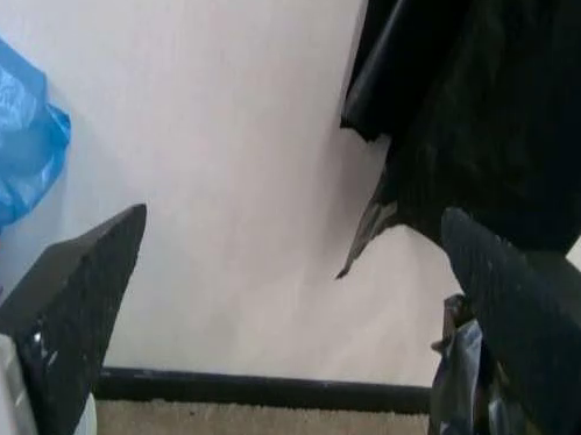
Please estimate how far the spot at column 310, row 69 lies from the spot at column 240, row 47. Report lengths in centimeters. Approx. 7.7 centimeters
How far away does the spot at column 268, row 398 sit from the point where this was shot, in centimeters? Approx. 64.0 centimeters
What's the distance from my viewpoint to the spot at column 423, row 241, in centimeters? Approx. 55.1 centimeters
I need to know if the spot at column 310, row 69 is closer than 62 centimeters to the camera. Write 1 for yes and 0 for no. 1
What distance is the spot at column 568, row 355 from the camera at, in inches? Approx. 3.2 inches
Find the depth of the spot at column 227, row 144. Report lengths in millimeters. Approx. 429 millimeters
